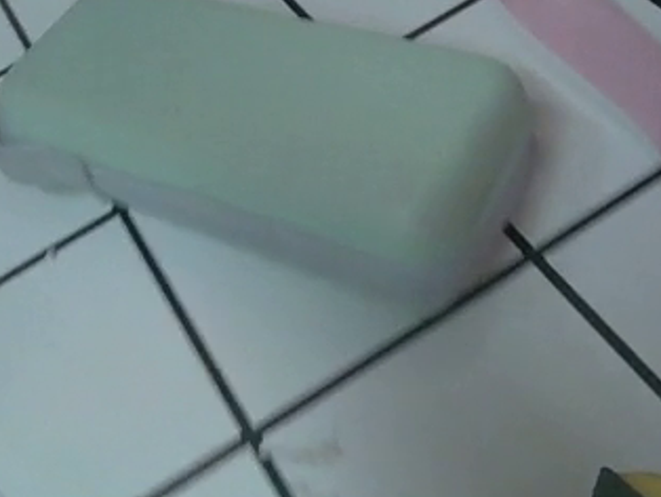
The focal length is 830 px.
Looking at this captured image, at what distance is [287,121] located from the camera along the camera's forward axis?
0.241 meters

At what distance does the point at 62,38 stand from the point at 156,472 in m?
0.149

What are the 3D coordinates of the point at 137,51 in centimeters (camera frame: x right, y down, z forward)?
(-6.4, -6.5, 26.8)

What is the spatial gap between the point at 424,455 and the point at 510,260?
0.216 ft

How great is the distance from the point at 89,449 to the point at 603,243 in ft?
0.544

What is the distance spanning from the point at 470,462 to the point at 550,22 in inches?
6.45

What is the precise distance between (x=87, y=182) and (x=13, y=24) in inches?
5.20

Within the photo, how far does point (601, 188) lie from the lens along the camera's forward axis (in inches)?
10.43

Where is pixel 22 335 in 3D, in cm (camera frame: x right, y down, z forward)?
(-10.3, 2.9, 27.2)

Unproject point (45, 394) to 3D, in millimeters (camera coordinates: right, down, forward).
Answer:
(-91, 46, 259)

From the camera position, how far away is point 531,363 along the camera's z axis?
0.240 m

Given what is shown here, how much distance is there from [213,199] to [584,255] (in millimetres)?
111

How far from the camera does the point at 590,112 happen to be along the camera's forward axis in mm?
281

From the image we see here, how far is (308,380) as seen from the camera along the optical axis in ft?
0.813

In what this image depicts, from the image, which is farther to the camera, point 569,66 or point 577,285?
point 569,66

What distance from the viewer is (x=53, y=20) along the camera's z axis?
1.160 ft

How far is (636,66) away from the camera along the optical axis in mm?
288

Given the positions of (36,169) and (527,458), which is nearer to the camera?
(527,458)

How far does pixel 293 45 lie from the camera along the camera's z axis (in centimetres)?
25.7

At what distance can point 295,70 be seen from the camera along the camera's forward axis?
0.823ft

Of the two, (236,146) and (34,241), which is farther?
(34,241)
